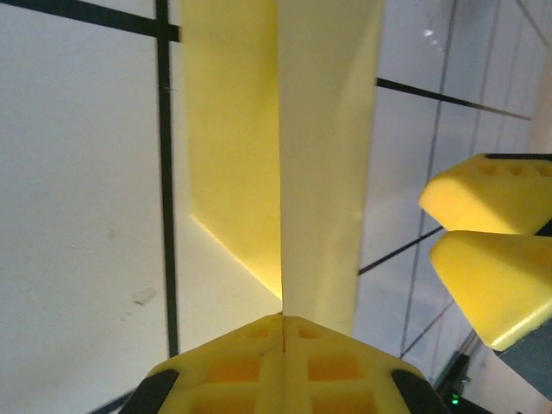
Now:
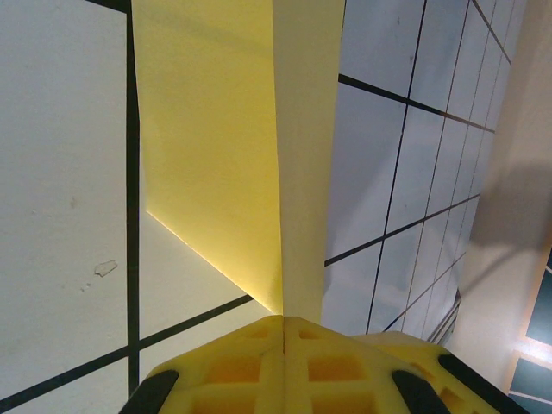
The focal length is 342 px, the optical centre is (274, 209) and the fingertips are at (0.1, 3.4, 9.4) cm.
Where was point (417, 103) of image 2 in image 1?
[450, 98]
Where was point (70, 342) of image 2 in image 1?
[112, 373]
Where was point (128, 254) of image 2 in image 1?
[166, 281]
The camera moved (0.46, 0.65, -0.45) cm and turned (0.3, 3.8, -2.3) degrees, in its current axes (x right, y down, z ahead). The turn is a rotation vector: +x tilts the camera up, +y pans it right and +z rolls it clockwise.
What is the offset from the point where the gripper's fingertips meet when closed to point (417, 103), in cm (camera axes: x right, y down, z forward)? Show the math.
Match in image 1: (450, 98)
Lens distortion: small
With the camera's turn undone = (450, 98) rotated by (-0.3, -3.8, 2.3) degrees = (426, 110)
Disparity in x = 426 − 417 = 9 px, too small to triangulate
Estimated depth ≈ 25.1 cm
Right of the camera = (x − centre x) × depth / focal length = (417 − 274) × 25.1 / 342 = 10.5 cm
Down from the camera = (y − centre y) × depth / focal length = (103 − 209) × 25.1 / 342 = -7.8 cm
From the fingertips = (right, down, depth) − fingertips = (10.5, -7.8, 25.1) − (0.1, 3.4, 9.4) = (10.4, -11.2, 15.7) cm
Between the fingers? no
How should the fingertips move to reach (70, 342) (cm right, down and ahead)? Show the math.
Match in image 1: (112, 373)
Lens distortion: small
With the camera's turn undone = (112, 373) rotated by (-0.3, -3.8, 2.3) degrees = (76, 374)
Disparity in y = 374 − 342 = 32 px
Pixels from centre = 374 − 209 = 165 px
Depth = (focal length × move down − pixels from centre × move ahead) / disparity = (342 × 0.65 − 165 × (-0.45)) / 32 = (222.3 − (-74.25)) / 32 = 296.55 / 32 = 9.3 cm
Right of the camera = (x − centre x) × depth / focal length = (70 − 274) × 9.3 / 342 = -5.5 cm
Down from the camera = (y − centre y) × depth / focal length = (342 − 209) × 9.3 / 342 = 3.6 cm
From the fingertips = (right, down, depth) − fingertips = (-5.5, 3.6, 9.3) − (0.1, 3.4, 9.4) = (-5.6, 0.2, -0.1) cm
Between the fingers? no
